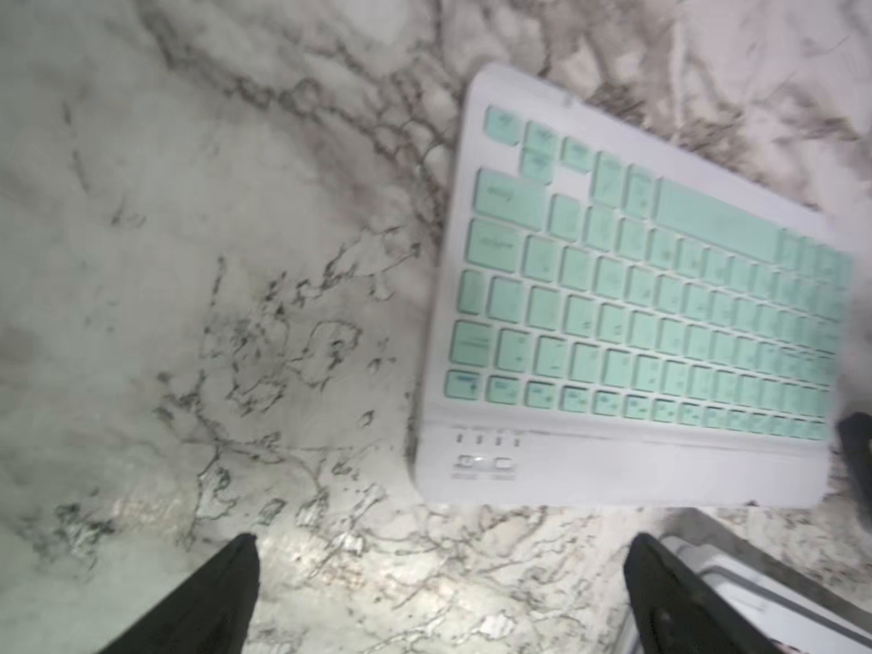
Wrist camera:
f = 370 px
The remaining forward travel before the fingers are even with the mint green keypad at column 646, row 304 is 9 centimeters.
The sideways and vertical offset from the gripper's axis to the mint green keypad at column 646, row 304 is 9 centimeters to the right and 3 centimeters up.
